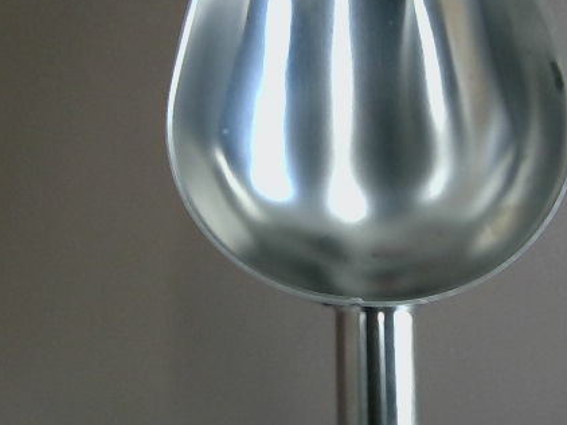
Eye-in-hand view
Question: Determine the distance from the surface at (351,382) to the surface at (77,373). No need to be exact. Reply in plain English.
Answer: They're about 23 centimetres apart.

Question: Checking: how far is the surface at (351,382) from my camera right now? No need to be exact. Reply in plain English.
Answer: The surface at (351,382) sits about 11 centimetres away.

Question: Find the distance between the surface at (8,112) and the surface at (31,49). No need to be exact. Reply in plain English.
Answer: Looks like 3 centimetres.

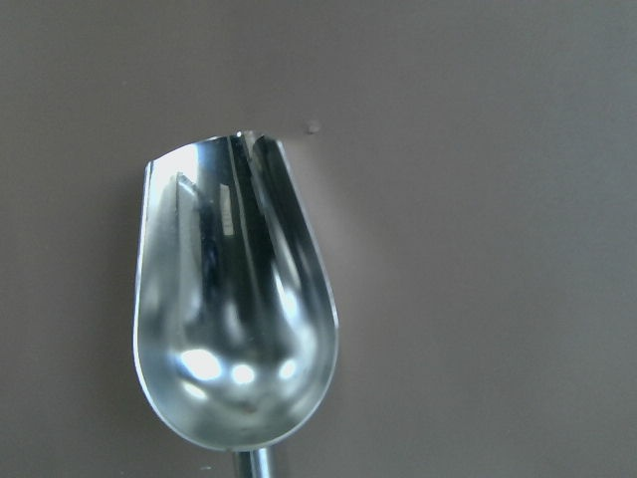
Question: Determine the distance from the surface at (572,190) to the surface at (466,89). No need to be exact. Reply in plain English.
Answer: They're about 7 centimetres apart.

Question: Checking: how far is the surface at (572,190) from my camera right now? No need to be exact. Reply in plain English.
Answer: The surface at (572,190) sits about 21 centimetres away.

Question: Find the distance between the surface at (390,458) and the surface at (130,361). No need to be exact. Reply in plain English.
Answer: Looks like 15 centimetres.

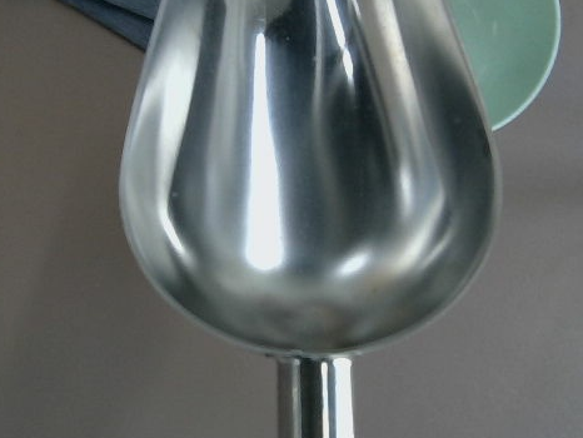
Question: Determine the distance from the surface at (104,118) to the surface at (547,416). No need to be exact. Reply in plain English.
Answer: They're about 40 centimetres apart.

Question: Checking: how far is the surface at (547,416) from my camera right now? No need to be exact. Reply in plain English.
Answer: The surface at (547,416) sits about 45 centimetres away.

Question: Find the distance between the surface at (307,71) and the surface at (378,336). No need to be exact. Reply in plain English.
Answer: Looks like 7 centimetres.

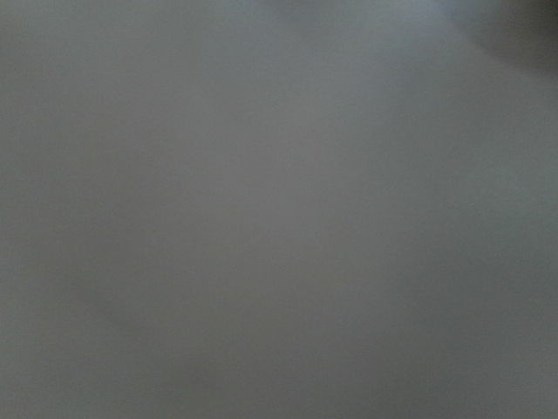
Question: Determine the distance from the surface at (445,305) to the surface at (353,138). No need to be exact. Reply in plain English.
Answer: They're about 13 centimetres apart.

Question: Checking: how far is the surface at (50,236) from my camera right now? No need to be exact. Reply in plain English.
Answer: The surface at (50,236) sits about 26 centimetres away.

Question: Find the distance between the surface at (27,357) and the surface at (185,375). No need to be exact. Reply in plain English.
Answer: Looks like 10 centimetres.

